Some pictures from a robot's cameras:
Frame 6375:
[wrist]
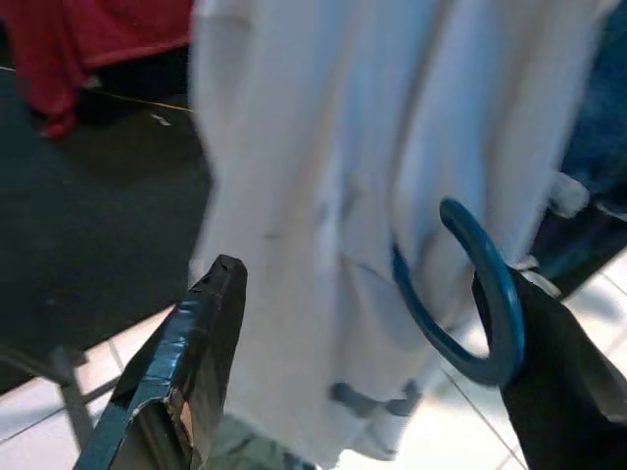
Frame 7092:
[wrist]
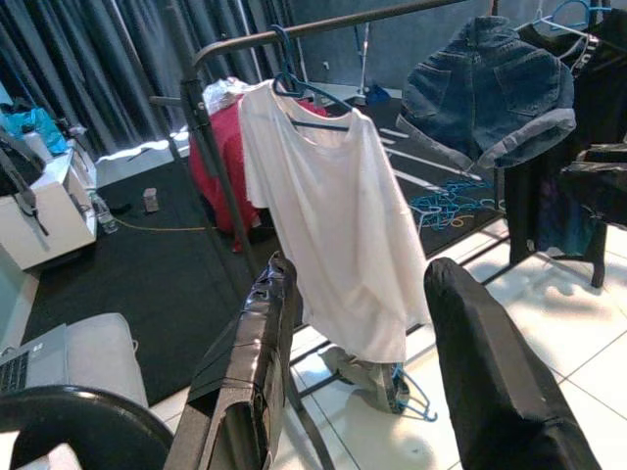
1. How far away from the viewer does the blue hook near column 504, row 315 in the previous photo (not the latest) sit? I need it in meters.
~0.08m.
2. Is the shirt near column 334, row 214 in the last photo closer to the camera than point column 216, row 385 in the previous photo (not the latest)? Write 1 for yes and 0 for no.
0
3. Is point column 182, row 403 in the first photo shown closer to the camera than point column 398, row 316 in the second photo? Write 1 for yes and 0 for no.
1
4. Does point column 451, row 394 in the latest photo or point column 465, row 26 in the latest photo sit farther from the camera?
Point column 465, row 26 in the latest photo.
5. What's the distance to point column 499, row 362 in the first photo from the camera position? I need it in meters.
~0.08m.
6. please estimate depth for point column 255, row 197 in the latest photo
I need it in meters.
~0.82m.
